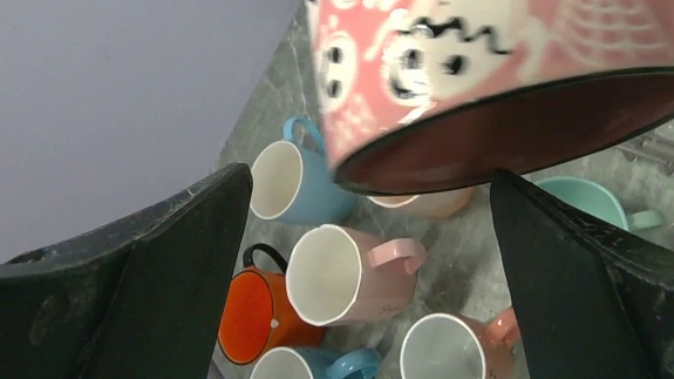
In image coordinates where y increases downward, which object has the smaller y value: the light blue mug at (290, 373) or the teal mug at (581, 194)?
the teal mug

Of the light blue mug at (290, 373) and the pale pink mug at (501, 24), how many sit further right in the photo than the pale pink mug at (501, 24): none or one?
none

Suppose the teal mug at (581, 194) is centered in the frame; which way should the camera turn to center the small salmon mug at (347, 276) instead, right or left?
left

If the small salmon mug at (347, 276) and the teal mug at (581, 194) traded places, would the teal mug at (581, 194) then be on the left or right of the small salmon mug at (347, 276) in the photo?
left

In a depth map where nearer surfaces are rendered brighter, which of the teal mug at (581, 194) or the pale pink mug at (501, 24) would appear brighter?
the pale pink mug

